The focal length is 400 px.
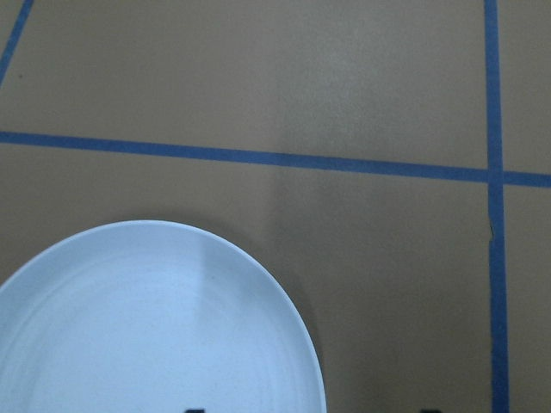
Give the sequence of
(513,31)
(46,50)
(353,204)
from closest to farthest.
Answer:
(353,204), (513,31), (46,50)

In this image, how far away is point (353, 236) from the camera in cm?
26.9

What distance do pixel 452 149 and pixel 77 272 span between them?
0.269 metres

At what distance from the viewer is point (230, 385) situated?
24.7 cm

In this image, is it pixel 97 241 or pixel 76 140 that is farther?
pixel 76 140

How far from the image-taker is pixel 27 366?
254 millimetres

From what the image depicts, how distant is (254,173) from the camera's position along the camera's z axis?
0.946 feet

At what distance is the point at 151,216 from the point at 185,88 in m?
0.105

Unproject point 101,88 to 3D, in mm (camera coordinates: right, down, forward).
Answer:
(-141, -94, 320)

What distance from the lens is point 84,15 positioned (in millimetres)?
343

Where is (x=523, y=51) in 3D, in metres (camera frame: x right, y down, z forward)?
(0.185, -0.116, 0.297)

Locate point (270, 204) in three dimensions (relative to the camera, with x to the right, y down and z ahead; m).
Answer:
(-0.004, -0.001, 0.281)

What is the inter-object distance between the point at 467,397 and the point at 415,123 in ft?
0.596

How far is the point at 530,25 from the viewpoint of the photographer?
0.994 ft

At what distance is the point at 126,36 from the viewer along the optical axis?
13.08 inches

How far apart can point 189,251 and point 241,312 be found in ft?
0.169

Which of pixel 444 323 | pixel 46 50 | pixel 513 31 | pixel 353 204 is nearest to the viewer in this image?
pixel 444 323

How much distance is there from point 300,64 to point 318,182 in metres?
0.098

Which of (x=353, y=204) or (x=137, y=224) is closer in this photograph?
(x=137, y=224)

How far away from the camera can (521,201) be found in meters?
0.266

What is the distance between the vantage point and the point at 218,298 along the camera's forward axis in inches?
10.22

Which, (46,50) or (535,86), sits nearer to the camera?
(535,86)

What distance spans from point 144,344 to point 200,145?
0.144 m
